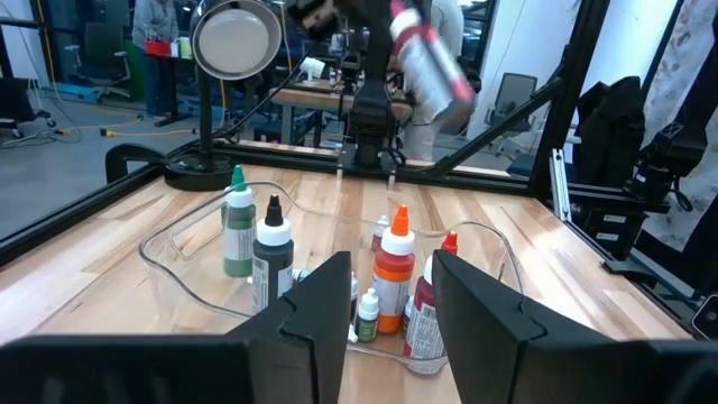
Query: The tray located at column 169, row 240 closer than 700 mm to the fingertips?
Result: yep
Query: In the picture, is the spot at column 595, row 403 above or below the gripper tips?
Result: below
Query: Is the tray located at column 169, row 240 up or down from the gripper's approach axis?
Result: down
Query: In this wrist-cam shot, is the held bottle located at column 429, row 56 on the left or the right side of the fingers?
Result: right
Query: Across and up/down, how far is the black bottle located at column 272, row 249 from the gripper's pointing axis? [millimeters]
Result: 76 mm left; 64 mm down
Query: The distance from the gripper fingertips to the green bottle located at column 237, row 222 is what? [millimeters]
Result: 292 mm
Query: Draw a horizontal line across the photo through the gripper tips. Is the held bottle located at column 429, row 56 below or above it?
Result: above
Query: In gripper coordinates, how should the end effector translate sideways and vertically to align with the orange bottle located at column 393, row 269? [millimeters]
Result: 16 mm right; 102 mm down
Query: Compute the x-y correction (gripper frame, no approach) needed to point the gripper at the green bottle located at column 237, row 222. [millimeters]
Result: 138 mm left; 86 mm down
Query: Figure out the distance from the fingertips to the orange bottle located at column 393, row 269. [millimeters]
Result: 205 mm
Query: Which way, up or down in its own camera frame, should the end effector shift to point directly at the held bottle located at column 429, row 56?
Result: up
